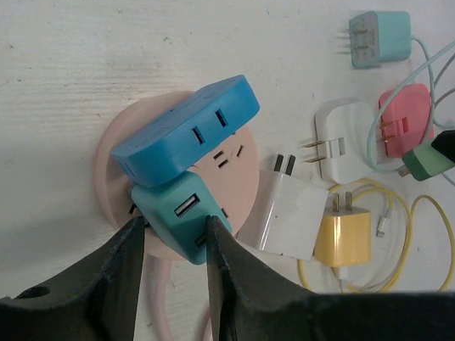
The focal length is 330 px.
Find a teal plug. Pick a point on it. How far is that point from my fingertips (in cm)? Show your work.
Where the fingertips would meet: at (174, 222), depth: about 14.8 cm
Teal plug: at (179, 211), depth: about 14.0 cm
Ahead = object depth - fingertip depth = 14.0 - 14.8 = -0.8 cm
Right of the fingertips: about 0.2 cm
Down from the fingertips: about -0.6 cm
Total distance = sqrt(ahead^2 + right^2 + down^2) = sqrt((-0.8)^2 + 0.2^2 + (-0.6)^2) = 1.0 cm
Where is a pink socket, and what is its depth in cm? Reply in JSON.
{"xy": [107, 173], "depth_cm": 17.1}
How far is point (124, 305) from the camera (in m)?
0.097
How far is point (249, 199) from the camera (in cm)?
20.7
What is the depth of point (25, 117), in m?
0.177
